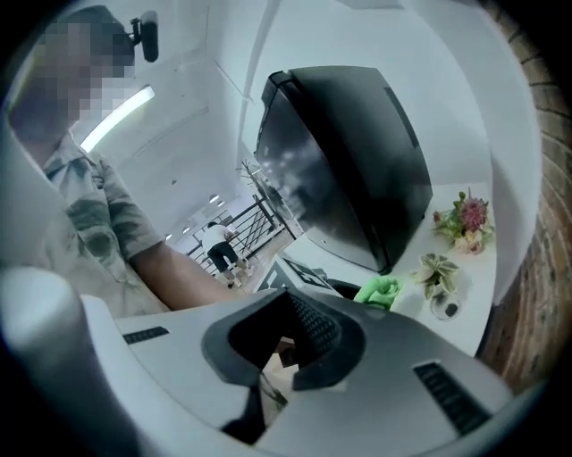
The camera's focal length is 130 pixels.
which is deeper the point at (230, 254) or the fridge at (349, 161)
Looking at the point at (230, 254) and the fridge at (349, 161), the one further back is the point at (230, 254).
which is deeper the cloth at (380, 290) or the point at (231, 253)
Looking at the cloth at (380, 290) and the point at (231, 253), the one further back is the point at (231, 253).
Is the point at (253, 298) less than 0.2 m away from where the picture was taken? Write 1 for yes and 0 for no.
1
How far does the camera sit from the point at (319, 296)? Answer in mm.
The point at (319, 296) has a depth from the camera of 87 mm.
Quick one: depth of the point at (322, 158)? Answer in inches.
Relative to the camera, the point at (322, 158) sits at a depth of 8.4 in.
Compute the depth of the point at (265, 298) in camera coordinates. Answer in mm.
The z-distance from the camera to the point at (265, 298) is 85 mm.
